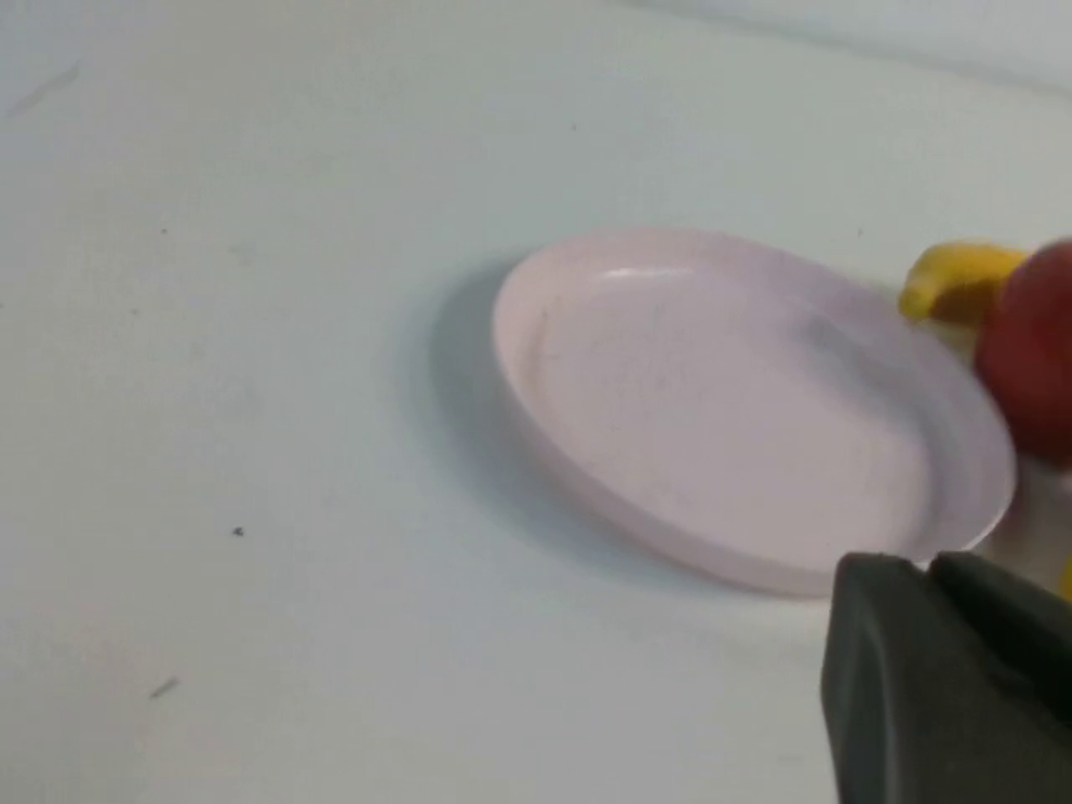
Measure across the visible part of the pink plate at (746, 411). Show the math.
Actual span: about 18.2 cm
Edges: (496, 303), (999, 521)
Span in the image = sqrt((999 - 496)^2 + (521 - 303)^2) = 548 px
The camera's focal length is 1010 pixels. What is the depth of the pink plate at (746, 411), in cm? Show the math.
Distance from the camera = focal length * actual span / span in the image = 1010 * 18.2 / 548 = 33.5 cm
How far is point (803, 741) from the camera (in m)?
0.265
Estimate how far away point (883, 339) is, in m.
0.406
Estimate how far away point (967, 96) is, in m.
0.691
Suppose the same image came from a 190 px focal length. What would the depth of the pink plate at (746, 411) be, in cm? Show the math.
Distance from the camera = focal length * actual span / span in the image = 190 * 18.2 / 548 = 6.3 cm
